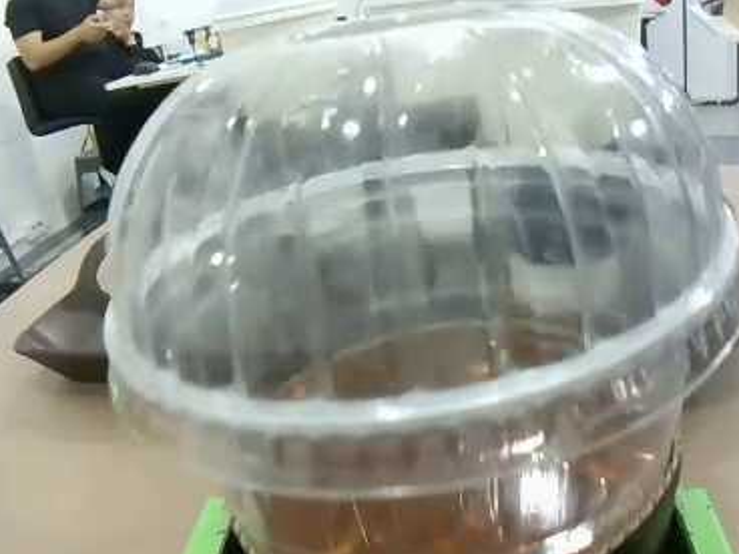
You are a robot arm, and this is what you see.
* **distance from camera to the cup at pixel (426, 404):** 6.9 centimetres.
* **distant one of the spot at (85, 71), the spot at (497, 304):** The spot at (85, 71).
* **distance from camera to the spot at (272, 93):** 8.3 centimetres.
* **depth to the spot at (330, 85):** 8.1 centimetres.
